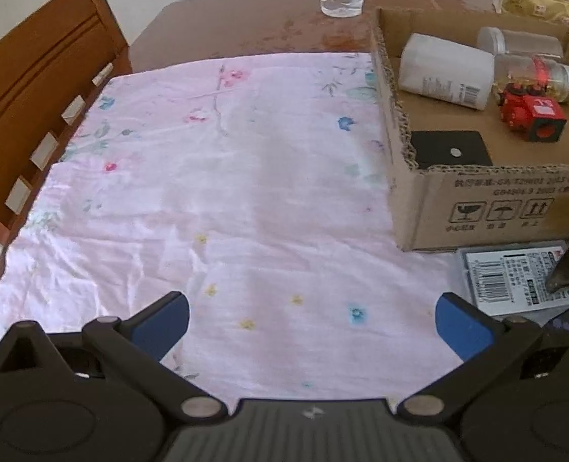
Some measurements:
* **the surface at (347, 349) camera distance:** 8 inches
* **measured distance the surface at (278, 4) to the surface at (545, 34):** 16 inches
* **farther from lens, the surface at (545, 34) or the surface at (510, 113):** the surface at (545, 34)
